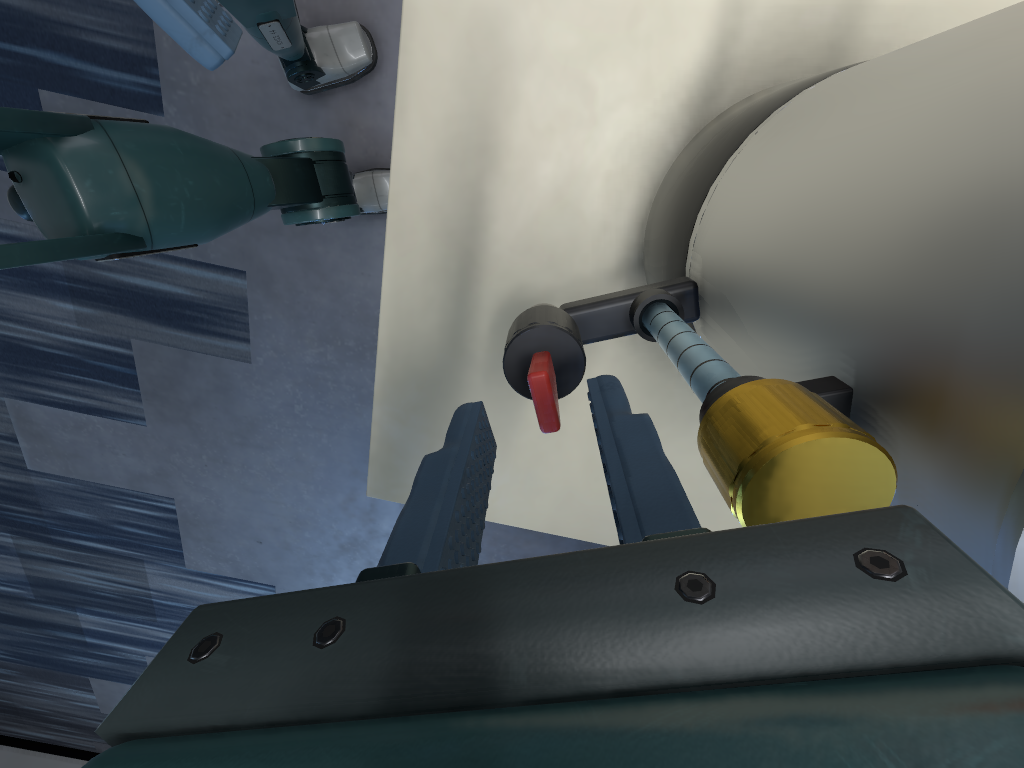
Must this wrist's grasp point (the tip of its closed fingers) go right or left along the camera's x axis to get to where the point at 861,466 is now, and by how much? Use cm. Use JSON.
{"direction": "right", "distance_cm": 5.9}

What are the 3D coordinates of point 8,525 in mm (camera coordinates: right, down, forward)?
(-1858, 522, 1591)

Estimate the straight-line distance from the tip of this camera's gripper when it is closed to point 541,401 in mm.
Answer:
6

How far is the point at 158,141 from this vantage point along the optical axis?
38.0cm

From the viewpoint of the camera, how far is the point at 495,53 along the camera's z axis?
0.874 feet

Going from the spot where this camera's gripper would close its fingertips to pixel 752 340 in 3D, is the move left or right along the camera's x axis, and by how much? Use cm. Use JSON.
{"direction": "right", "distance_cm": 8.1}

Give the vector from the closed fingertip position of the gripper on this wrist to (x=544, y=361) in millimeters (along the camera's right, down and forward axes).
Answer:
(3, -19, 15)

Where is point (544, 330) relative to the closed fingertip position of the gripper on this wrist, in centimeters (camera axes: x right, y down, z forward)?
(0.4, -3.3, 3.2)

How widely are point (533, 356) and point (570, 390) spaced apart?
2.6cm

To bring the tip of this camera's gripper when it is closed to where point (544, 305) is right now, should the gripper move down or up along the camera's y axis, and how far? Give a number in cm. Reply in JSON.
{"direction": "up", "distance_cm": 4.9}

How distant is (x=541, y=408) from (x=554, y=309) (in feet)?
0.23

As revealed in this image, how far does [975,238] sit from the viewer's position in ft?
0.27

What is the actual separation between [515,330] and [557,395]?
1.45 inches

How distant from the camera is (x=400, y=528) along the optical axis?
0.10 m

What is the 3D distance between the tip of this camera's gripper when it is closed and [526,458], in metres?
0.24

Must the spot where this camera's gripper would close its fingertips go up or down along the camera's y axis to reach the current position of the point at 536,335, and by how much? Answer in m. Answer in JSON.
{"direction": "up", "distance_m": 0.031}

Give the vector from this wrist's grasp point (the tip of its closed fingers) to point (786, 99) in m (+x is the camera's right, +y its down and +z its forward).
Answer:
(0.118, -0.143, 0.049)

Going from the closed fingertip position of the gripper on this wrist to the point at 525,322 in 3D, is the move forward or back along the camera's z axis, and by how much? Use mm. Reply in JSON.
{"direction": "forward", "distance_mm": 43}

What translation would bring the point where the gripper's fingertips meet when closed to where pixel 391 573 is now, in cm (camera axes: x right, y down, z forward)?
(-3.3, 2.5, -7.0)

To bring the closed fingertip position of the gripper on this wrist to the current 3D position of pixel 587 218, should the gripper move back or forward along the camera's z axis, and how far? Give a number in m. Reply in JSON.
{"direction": "forward", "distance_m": 0.150}
